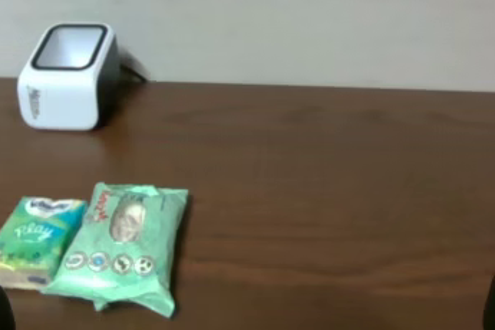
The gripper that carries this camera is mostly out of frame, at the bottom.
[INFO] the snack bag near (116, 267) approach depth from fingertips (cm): 16.5
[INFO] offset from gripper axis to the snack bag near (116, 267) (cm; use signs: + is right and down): (-7.8, 11.7)
